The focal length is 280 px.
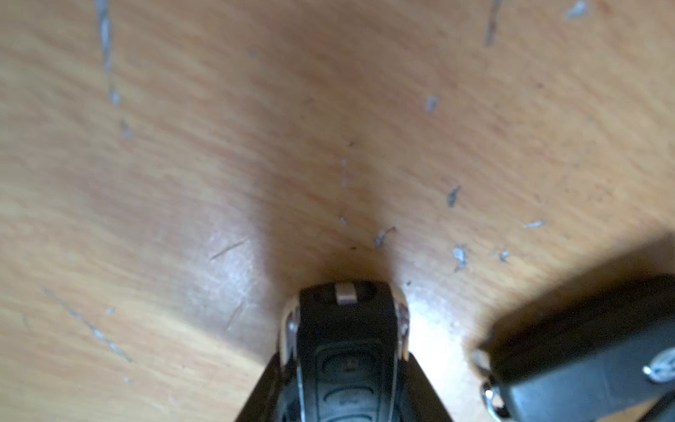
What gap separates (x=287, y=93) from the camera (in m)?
0.066

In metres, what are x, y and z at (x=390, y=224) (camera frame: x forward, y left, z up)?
(0.080, -0.015, -0.004)

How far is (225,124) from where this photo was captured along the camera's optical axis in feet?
0.222

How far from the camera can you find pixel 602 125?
72 millimetres

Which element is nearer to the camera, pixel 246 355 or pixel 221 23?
pixel 221 23

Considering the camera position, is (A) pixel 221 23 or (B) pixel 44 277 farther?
(B) pixel 44 277

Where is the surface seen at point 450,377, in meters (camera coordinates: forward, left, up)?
(0.104, -0.042, -0.058)

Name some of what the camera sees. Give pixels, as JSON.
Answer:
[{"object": "black car key", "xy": [345, 321]}]

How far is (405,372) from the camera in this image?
0.074 metres

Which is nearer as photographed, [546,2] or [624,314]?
[546,2]

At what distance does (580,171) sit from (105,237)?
0.433ft

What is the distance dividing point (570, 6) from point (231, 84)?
0.257ft

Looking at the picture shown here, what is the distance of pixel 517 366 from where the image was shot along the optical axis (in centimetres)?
9.0

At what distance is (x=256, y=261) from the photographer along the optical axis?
82 mm

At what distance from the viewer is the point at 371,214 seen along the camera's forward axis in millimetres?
78

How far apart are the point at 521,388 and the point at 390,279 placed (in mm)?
52

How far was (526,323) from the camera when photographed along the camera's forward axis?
96mm
